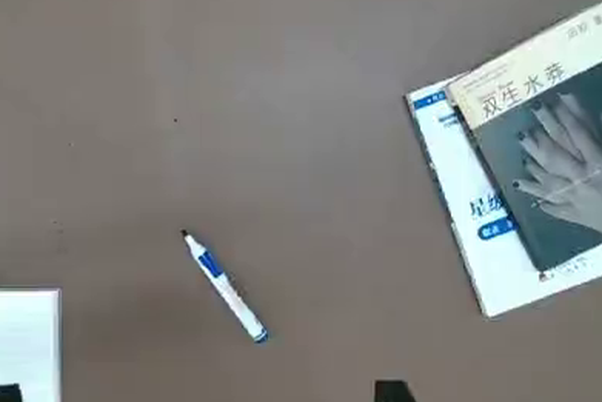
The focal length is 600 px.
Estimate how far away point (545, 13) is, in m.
0.594
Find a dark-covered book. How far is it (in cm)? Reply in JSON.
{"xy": [559, 113], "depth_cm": 57.2}
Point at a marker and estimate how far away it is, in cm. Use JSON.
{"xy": [199, 251], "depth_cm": 59.2}
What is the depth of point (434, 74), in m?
0.597
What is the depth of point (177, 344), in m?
0.609
